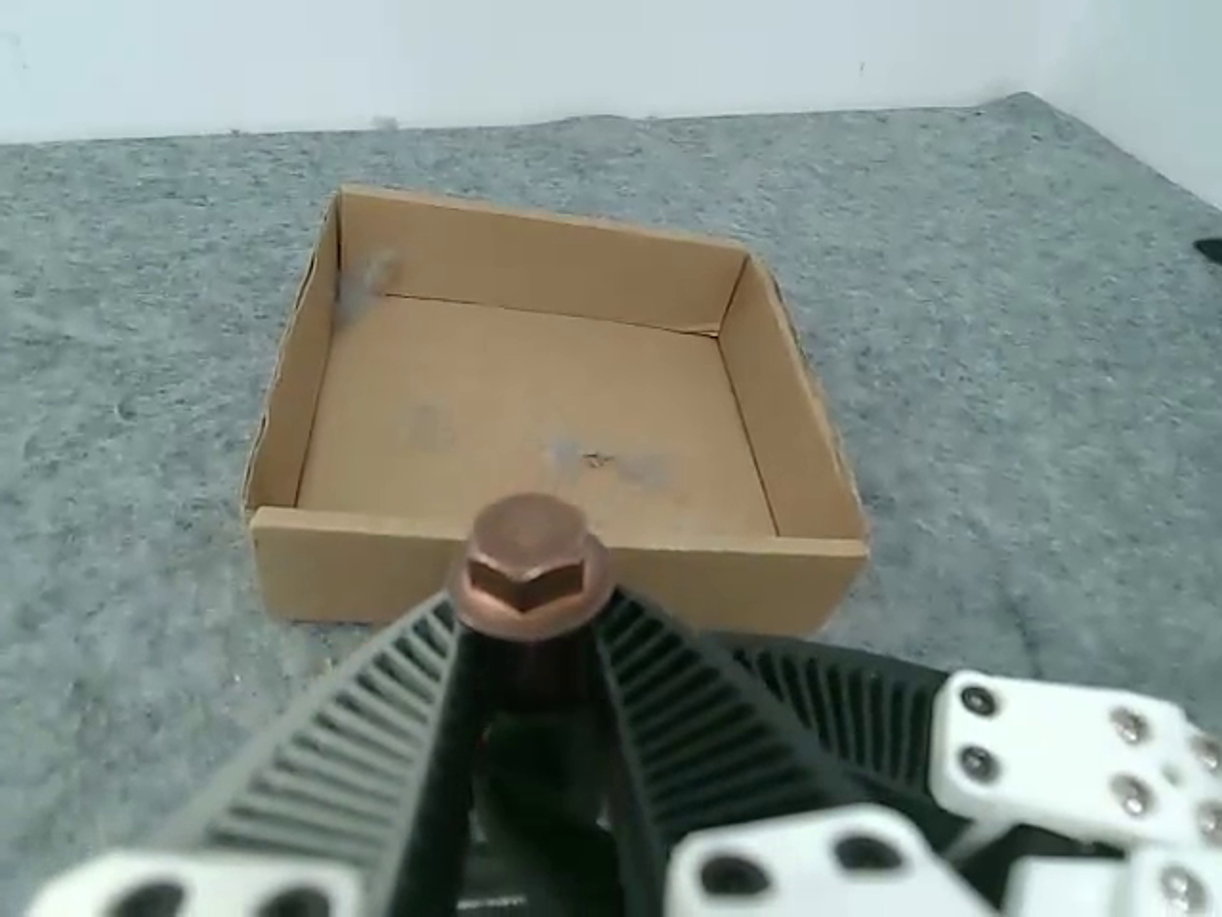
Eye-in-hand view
the copper hex-head bolt broader than 2 in
1) No
2) Yes
1)
Tell me the distance from the camera to the copper hex-head bolt.
1) 1.6 in
2) 4.3 in
3) 1.0 in
4) 2.6 in
2)
